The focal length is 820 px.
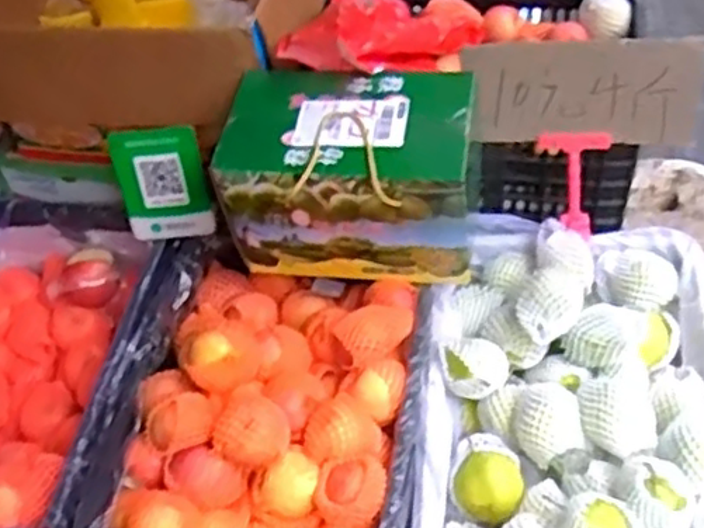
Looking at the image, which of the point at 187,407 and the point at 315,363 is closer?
the point at 187,407

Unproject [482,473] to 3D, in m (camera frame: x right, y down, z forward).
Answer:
(0.145, 0.232, 0.912)

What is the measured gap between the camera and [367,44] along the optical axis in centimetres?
102.0

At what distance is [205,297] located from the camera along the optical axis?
116.4cm

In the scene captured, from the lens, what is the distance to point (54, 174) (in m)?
1.301

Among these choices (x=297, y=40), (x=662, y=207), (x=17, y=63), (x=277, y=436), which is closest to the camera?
(x=277, y=436)

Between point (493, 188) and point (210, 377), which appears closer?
point (210, 377)

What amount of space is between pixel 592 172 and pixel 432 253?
0.271 m

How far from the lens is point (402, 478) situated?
91.4 cm

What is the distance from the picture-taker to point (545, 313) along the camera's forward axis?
0.978m

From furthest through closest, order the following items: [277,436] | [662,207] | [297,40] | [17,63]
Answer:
[662,207], [17,63], [297,40], [277,436]

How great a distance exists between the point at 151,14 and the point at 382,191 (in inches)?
21.10

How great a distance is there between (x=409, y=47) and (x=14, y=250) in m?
0.701

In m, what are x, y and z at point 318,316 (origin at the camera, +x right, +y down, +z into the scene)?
(-0.043, 0.068, 1.064)

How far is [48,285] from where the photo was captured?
4.158 feet

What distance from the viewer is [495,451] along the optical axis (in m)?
0.953

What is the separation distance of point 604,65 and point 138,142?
0.585 metres

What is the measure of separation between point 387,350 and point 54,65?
0.594 meters

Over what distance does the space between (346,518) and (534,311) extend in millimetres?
325

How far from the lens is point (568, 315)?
3.241 feet

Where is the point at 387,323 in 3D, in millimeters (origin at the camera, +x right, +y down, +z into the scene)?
(43, 73, 1014)

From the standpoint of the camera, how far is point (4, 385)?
123.3cm

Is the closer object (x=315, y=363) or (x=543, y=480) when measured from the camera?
(x=543, y=480)
